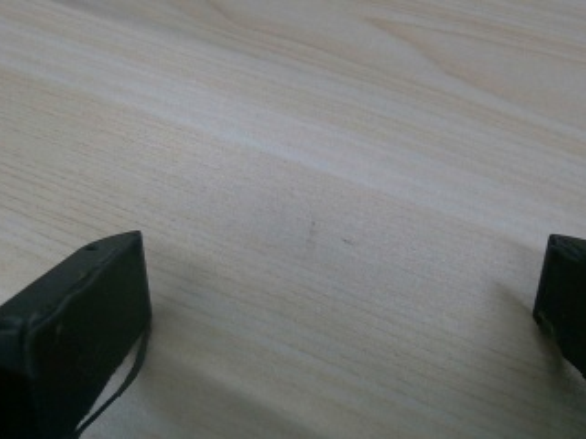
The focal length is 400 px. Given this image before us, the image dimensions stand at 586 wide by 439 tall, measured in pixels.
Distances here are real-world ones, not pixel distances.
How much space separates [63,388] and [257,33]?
12.6 cm

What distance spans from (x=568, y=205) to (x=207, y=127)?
108 millimetres

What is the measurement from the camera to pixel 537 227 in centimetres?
10.6

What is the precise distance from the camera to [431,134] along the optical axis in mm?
121

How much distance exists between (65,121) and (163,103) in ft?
0.10

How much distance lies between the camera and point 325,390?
0.09 meters

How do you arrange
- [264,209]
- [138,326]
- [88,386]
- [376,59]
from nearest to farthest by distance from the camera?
[88,386]
[138,326]
[264,209]
[376,59]

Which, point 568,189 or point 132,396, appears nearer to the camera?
point 132,396

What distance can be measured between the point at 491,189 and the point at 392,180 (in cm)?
2.8

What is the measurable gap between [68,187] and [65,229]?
0.044ft

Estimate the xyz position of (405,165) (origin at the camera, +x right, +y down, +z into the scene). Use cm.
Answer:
(3.3, -1.6, 11.6)

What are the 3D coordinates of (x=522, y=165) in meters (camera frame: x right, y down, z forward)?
(0.068, -0.016, 0.115)

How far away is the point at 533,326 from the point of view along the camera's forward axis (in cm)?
9.4

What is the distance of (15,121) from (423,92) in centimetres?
13.0

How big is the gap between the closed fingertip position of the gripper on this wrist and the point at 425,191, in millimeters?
31

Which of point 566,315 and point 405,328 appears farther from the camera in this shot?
point 405,328

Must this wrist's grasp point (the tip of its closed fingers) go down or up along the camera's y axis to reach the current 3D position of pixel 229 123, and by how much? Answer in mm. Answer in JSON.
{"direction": "up", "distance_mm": 38}

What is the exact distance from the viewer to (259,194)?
112 mm

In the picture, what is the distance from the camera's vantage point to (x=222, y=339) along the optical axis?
9.5 cm

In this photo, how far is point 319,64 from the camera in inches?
5.31

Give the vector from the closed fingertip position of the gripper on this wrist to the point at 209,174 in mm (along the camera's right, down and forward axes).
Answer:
(-36, -22, 4)

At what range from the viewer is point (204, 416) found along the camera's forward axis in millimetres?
87

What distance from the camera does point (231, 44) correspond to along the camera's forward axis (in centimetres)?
14.0

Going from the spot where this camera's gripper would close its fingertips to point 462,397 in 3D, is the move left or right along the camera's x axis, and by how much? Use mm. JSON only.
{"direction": "right", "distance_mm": 26}

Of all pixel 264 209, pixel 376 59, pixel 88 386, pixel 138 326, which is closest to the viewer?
pixel 88 386

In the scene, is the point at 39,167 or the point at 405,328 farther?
the point at 39,167

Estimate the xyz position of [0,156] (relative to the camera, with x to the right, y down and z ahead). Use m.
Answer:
(-0.087, -0.019, 0.120)
